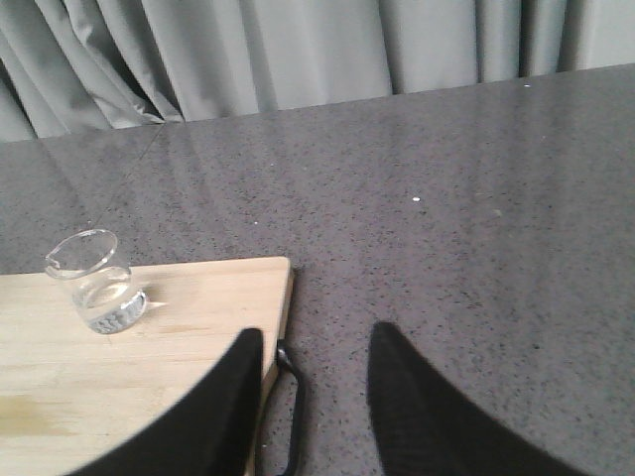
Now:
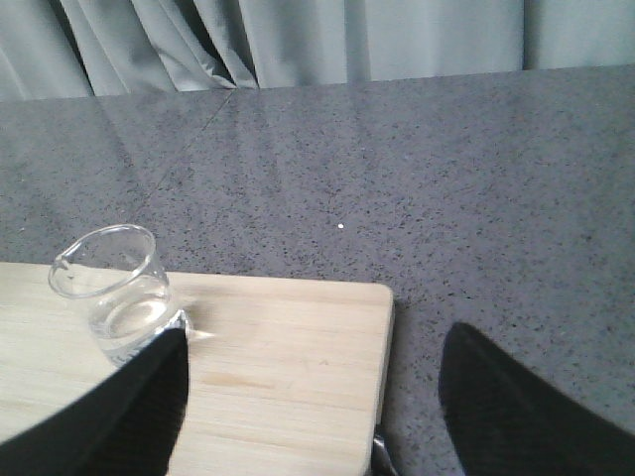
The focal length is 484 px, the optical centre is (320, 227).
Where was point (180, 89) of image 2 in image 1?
[115, 127]
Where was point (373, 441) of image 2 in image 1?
[277, 349]
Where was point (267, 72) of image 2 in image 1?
[190, 108]
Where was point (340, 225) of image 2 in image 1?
[256, 222]
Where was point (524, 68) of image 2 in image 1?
[393, 94]
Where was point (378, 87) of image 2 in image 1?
[283, 115]
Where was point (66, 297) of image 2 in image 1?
[58, 278]
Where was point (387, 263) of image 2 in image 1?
[289, 244]
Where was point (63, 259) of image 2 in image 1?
[51, 257]
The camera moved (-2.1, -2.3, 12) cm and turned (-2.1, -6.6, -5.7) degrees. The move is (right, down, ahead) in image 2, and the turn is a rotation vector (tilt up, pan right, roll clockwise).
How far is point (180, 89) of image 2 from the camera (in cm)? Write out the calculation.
Match in image 1: (115, 127)
Lens distortion: small
Corrected for the turn = (115, 127) rotated by (2.1, 6.6, 5.7) degrees = (188, 96)
Shift in x = 188 − 180 = 8 px, too small to triangulate
Depth ≈ 61.0 cm
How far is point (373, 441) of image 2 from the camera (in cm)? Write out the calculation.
Match in image 1: (277, 349)
Lens distortion: small
Corrected for the turn = (277, 349) rotated by (2.1, 6.6, 5.7) degrees = (322, 328)
Shift in y = 328 − 441 = -113 px
Pixels from centre = 328 − 227 = 101 px
Depth = (focal length × move down − pixels from centre × move ahead) ÷ shift = (484 × (-2.3) − 101 × 12) ÷ (-113) = (-1113.2 − 1212) ÷ (-113) = -2325.2 ÷ (-113) = 20.6 cm
